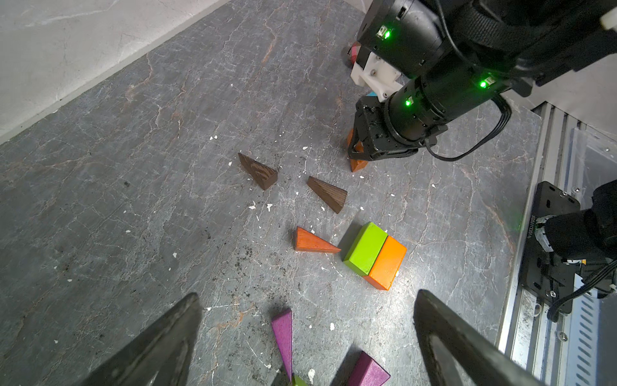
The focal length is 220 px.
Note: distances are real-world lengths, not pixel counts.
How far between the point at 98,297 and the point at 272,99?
35.2 cm

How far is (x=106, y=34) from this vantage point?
0.361 meters

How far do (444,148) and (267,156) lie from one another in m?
0.323

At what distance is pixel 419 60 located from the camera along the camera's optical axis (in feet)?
0.575

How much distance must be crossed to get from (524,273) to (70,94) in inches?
29.69

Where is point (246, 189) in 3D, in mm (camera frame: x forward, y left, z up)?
(322, 90, -6)

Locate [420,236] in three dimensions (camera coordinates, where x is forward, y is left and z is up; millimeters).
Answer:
(328, -172, -74)

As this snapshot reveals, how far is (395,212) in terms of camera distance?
0.338 meters

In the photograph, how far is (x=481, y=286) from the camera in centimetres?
31.2

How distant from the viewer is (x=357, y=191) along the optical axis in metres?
0.343

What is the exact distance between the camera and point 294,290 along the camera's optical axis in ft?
0.915

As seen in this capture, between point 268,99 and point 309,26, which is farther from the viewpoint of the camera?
point 309,26

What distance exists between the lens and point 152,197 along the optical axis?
0.300 m

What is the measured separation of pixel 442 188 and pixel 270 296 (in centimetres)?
31.7

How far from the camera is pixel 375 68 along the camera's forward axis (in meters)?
0.272

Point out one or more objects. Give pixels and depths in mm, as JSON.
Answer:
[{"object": "purple wedges", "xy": [283, 334], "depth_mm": 235}]

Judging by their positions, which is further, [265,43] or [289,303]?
[265,43]
